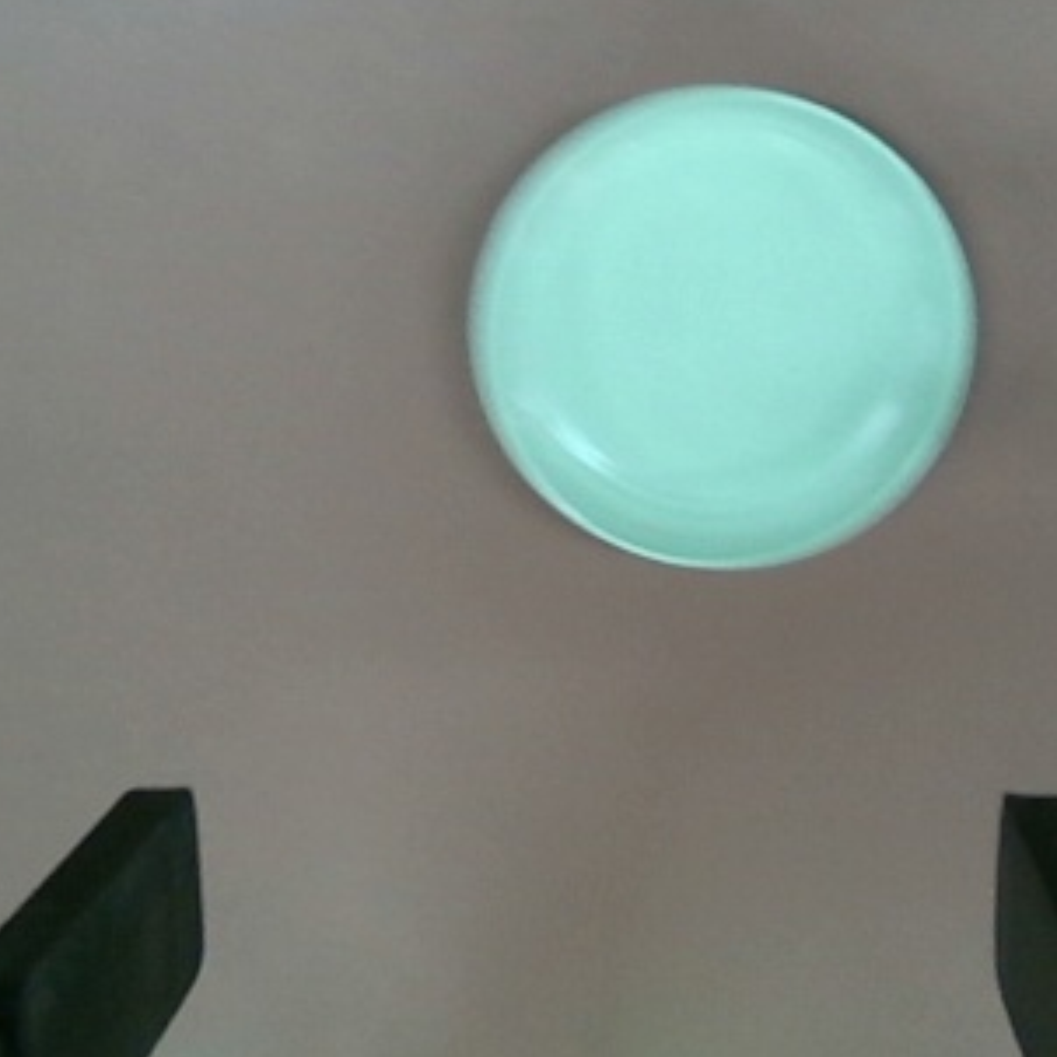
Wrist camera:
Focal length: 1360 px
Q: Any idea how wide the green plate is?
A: about 20.4 cm
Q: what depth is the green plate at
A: about 57.2 cm
